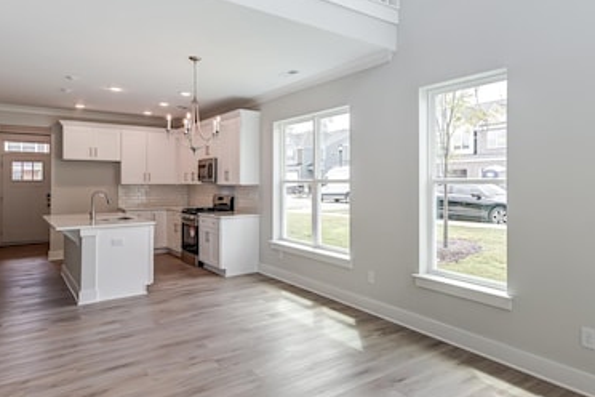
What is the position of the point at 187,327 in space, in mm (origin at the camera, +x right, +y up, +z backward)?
(-951, -1146, -3990)

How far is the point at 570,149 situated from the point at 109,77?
16.1 feet

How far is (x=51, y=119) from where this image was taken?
7.85 metres

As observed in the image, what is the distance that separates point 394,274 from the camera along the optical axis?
3981 millimetres

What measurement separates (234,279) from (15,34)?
3570mm

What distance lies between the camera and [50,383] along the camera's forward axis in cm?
300

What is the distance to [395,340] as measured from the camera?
11.5 ft

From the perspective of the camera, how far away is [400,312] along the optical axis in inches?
153

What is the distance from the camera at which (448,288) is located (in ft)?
11.1

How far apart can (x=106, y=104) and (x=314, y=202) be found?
4.09 m

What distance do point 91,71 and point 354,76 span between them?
292cm

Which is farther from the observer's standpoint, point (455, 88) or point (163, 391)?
point (455, 88)

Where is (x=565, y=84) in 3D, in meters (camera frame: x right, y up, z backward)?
(1.76, 0.75, -2.56)

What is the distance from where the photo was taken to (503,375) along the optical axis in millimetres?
2819

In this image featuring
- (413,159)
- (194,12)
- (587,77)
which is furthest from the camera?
(413,159)

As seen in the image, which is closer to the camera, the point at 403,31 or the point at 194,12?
the point at 194,12

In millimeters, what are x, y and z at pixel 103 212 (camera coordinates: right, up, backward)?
(-3467, -222, -8161)

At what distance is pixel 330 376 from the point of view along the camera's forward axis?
2910 millimetres

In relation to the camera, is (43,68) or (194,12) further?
(43,68)

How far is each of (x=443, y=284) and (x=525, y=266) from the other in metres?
0.74

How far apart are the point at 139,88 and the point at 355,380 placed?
4664 mm

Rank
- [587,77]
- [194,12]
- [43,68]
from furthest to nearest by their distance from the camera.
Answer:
[43,68] > [194,12] > [587,77]

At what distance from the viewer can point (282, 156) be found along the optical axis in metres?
5.95
